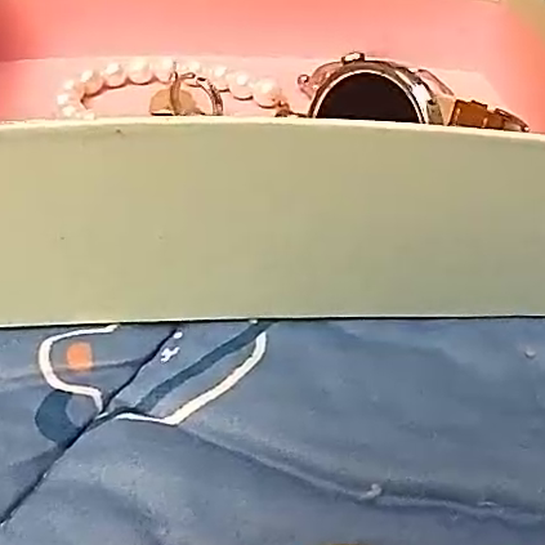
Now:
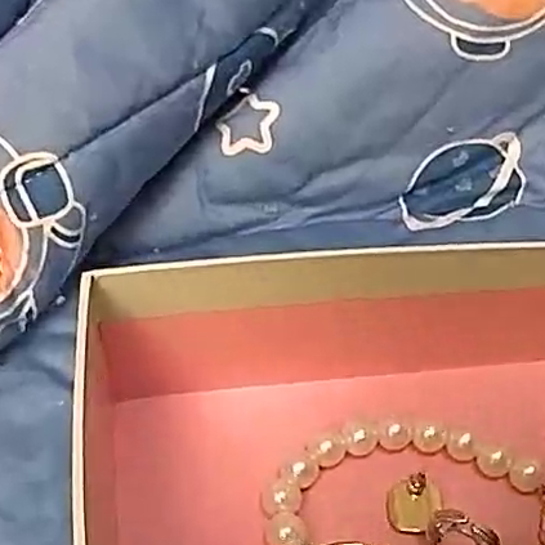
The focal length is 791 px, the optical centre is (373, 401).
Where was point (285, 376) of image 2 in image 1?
[99, 47]
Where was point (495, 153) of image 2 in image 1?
out of view
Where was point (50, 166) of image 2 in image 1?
out of view
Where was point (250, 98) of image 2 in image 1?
out of view
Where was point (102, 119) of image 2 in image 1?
out of view
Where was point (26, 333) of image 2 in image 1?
out of view
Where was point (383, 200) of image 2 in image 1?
out of view
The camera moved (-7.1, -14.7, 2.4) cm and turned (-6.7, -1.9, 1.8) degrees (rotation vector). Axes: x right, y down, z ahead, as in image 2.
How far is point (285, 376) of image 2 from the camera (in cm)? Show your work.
Same point in image 1: (99, 47)
Lens distortion: too large to triangulate
Estimated depth ≈ 21.6 cm
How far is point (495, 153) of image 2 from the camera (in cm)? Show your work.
Same point in image 1: out of view, so can't triangulate
Estimated depth ≈ 27.6 cm
